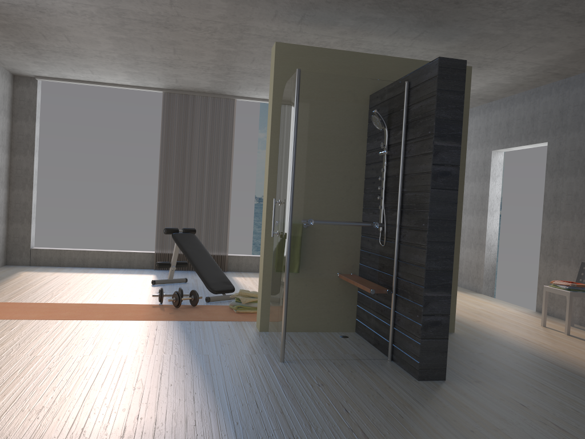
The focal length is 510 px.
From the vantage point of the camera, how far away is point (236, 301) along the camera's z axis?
202 inches

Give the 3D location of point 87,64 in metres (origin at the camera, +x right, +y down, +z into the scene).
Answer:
(-2.63, -1.98, 6.50)

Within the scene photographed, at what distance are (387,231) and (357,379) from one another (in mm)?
1076

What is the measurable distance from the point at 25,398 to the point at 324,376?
5.78 feet

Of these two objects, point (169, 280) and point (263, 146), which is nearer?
point (169, 280)

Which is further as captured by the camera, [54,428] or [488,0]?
[488,0]

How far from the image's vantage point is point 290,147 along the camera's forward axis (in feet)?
11.9

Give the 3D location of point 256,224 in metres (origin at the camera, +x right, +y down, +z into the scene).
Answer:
(-2.82, 0.42, 39.34)

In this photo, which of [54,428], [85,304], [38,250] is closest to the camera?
[54,428]

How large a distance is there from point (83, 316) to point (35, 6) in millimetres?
2819

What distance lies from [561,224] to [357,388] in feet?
12.8

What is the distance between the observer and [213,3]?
423 centimetres

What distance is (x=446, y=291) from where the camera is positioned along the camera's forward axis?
134 inches

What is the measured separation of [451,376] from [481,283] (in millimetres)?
4121

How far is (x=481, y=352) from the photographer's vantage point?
417 cm

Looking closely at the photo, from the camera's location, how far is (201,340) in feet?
13.2

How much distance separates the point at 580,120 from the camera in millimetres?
5623

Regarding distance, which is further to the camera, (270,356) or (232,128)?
(232,128)

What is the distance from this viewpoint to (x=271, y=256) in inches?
174

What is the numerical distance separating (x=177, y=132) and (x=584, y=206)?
5.56 meters

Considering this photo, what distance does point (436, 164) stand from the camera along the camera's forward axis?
3340 millimetres

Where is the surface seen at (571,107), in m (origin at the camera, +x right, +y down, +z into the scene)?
(3.17, -1.27, 5.76)

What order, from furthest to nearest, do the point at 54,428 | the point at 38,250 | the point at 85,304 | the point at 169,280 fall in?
the point at 38,250 → the point at 169,280 → the point at 85,304 → the point at 54,428
